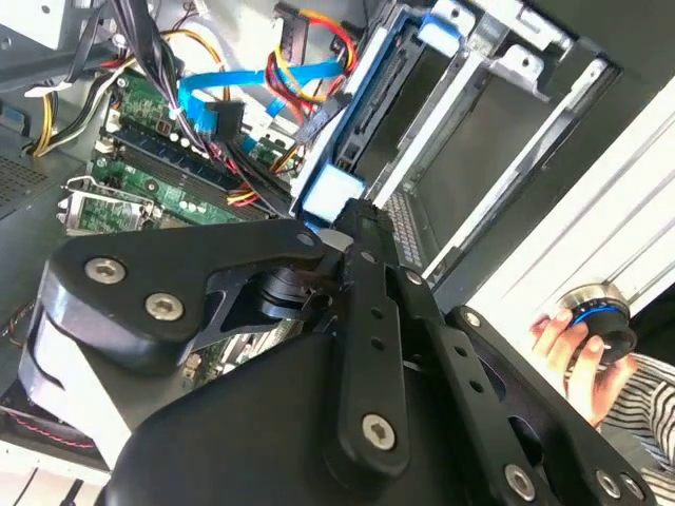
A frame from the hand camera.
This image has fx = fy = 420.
pixel <640, 345> further than 1000 mm from cam
a: Yes b: No

b

How far away from the viewer does pixel <189, 200> sit?
a: 170 mm b: 363 mm c: 773 mm

b

Need depth of pixel <350, 291> from the camera.
a: 43 mm b: 145 mm c: 64 mm d: 97 mm

d

Looking at this photo, is pixel <481, 419> or pixel <604, 216> farther from where the picture was taken?
a: pixel <481, 419> b: pixel <604, 216>

b

